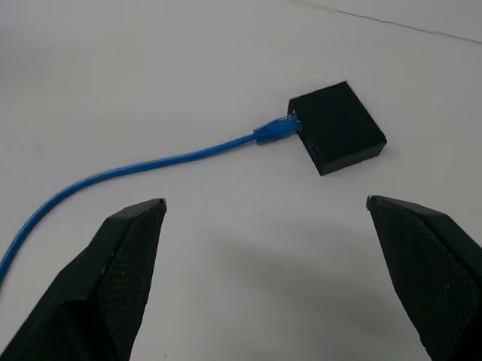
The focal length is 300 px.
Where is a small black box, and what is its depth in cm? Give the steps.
Location: (340, 135)
Opposite edges: (319, 90), (355, 162)
Apparent size = sqrt((355 - 319)^2 + (162 - 90)^2) = 80 px
Physical size ≈ 5.1 cm
Distance from the camera = focal length * physical size / apparent size = 300 * 5.1 / 80 = 19.1 cm
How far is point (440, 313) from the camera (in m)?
0.07
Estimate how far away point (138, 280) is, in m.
0.08
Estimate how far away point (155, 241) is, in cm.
9.1
